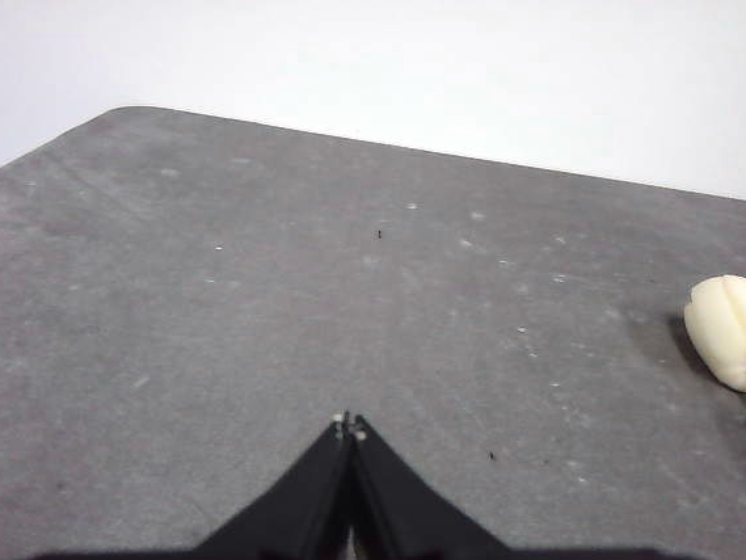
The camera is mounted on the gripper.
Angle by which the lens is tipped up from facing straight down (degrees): 61
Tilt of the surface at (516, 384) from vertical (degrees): 90
